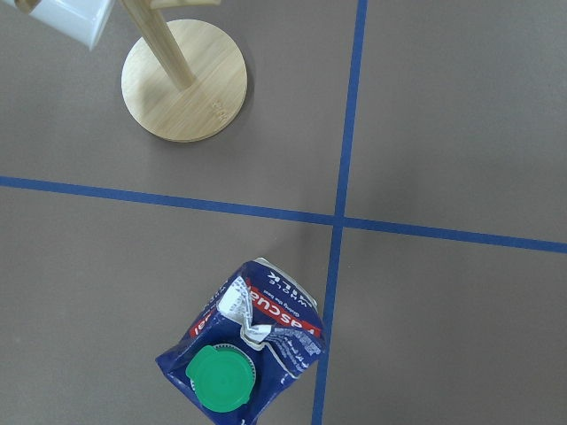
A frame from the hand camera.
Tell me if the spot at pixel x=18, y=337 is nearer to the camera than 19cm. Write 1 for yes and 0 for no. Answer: 0
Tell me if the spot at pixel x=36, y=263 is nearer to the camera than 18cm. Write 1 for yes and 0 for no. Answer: 0
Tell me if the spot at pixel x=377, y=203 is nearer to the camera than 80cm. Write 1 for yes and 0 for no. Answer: 1
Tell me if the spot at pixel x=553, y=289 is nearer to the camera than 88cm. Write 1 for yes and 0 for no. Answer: 1
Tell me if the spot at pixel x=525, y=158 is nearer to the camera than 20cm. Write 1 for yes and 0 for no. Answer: 0
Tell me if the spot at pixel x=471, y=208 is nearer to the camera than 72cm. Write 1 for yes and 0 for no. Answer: 1
